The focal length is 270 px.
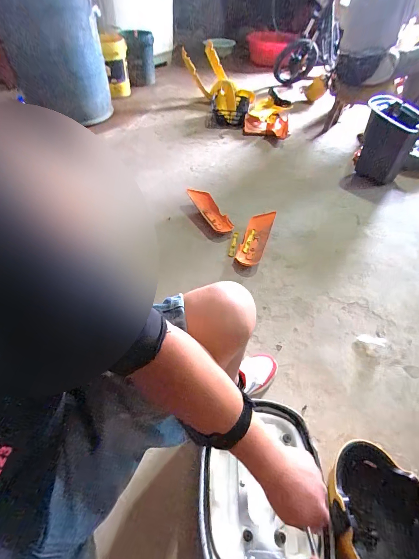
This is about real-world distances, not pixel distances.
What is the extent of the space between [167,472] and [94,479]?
44.3 cm

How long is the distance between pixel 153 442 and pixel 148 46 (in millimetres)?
2848

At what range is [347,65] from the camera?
1.715 meters

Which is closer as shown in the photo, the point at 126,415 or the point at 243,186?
the point at 126,415

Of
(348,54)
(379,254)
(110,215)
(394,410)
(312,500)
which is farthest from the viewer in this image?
(348,54)

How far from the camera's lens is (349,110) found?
1.937 meters

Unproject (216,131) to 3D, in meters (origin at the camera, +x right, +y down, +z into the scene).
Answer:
(0.047, -0.969, 1.794)

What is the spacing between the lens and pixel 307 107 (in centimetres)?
210.4

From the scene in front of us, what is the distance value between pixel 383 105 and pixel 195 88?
1.296 m

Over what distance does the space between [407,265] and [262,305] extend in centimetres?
71.1

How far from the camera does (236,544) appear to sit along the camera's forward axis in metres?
0.555

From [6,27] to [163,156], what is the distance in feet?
4.416

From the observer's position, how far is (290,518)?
1.232 ft

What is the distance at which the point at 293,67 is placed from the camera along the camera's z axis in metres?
2.232

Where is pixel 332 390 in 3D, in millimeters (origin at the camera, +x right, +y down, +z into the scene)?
(376, 337, 835)

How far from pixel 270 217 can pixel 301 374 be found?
2.204 ft

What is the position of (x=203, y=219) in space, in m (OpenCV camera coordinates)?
(-0.031, -0.285, 1.308)

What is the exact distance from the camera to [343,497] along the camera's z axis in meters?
0.547

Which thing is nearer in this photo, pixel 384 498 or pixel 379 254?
pixel 384 498

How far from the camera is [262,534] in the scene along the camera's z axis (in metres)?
0.569

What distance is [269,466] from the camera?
361 millimetres

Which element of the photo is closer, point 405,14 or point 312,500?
point 312,500

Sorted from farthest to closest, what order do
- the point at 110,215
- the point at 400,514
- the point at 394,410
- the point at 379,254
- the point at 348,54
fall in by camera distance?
the point at 348,54 > the point at 110,215 > the point at 379,254 > the point at 394,410 > the point at 400,514
